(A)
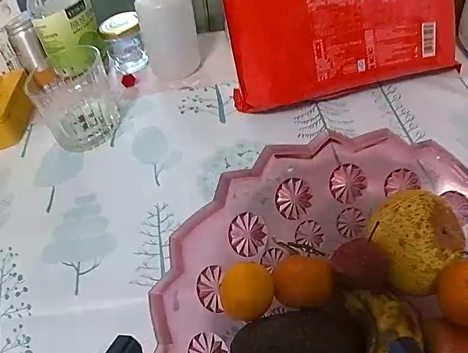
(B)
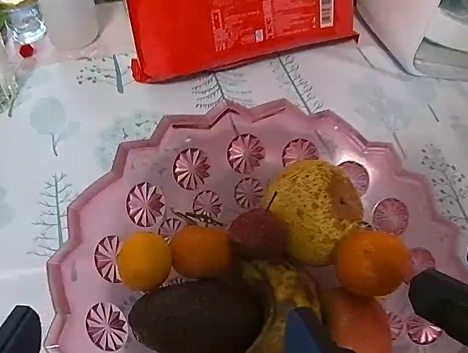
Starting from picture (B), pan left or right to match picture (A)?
left

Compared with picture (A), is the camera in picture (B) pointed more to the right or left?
right

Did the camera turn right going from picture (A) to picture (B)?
yes

